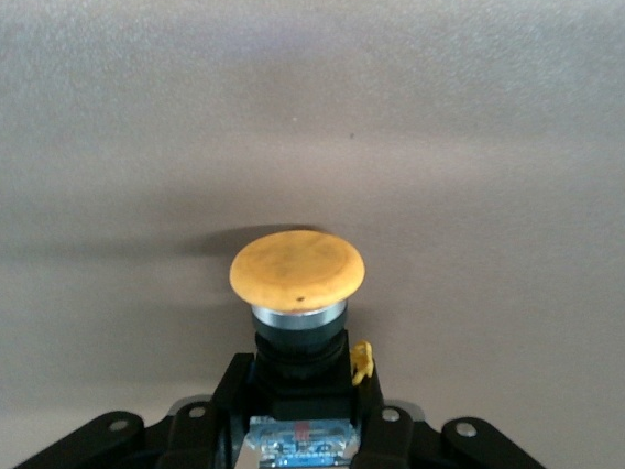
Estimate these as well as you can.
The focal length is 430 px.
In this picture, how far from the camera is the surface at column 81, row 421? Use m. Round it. 0.18
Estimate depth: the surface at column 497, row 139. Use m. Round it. 0.13
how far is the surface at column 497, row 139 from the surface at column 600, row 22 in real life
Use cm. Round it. 4
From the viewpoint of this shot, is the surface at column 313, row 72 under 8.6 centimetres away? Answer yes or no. no
